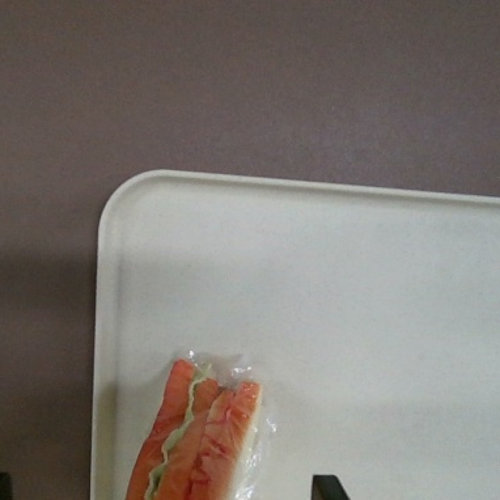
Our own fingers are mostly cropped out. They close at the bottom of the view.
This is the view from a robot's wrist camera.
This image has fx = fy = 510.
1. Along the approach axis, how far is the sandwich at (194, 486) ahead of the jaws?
Still 55 mm.
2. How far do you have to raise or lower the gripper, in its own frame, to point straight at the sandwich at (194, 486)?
You'd move 30 mm down.
